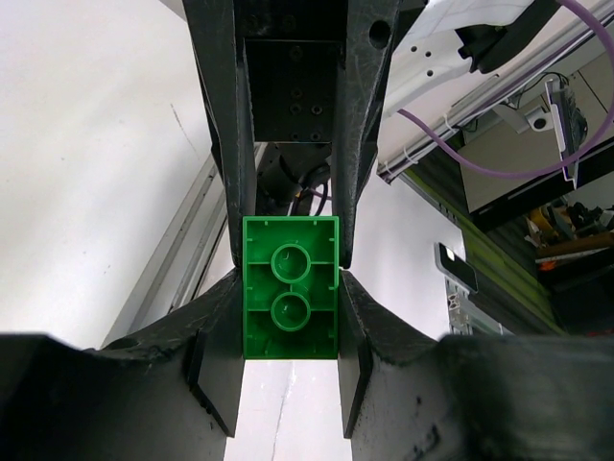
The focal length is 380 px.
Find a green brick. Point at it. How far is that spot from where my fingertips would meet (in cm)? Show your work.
Where the fingertips would meet: at (291, 276), depth ≈ 14.9 cm
Green brick: at (291, 252), depth ≈ 13.0 cm
Forward = object depth - fingertip depth = 13.0 - 14.9 = -1.9 cm
Right of the fingertips ≈ 0.1 cm
Down from the fingertips ≈ -1.0 cm
Distance = sqrt(forward^2 + right^2 + down^2) = sqrt((-1.9)^2 + 0.1^2 + (-1.0)^2) = 2.1 cm
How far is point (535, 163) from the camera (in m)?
3.422
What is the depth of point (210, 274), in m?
0.469
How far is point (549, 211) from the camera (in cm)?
475.8
